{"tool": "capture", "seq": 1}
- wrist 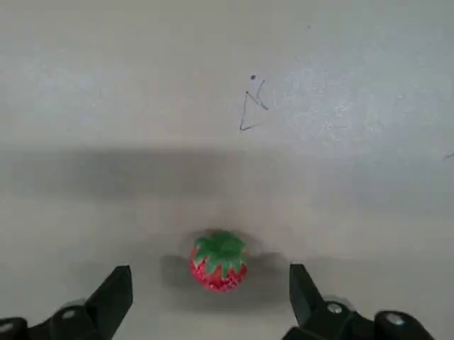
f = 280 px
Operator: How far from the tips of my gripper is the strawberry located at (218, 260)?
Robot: Approximately 0.4 inches.
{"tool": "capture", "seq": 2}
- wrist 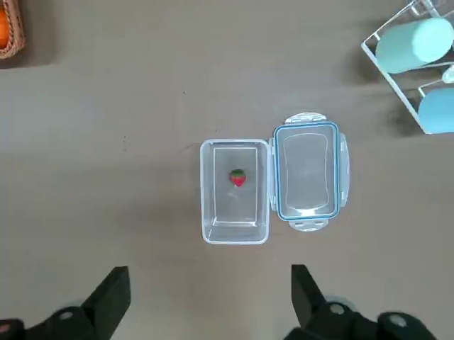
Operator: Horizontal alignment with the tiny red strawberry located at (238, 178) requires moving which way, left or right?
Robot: Right.
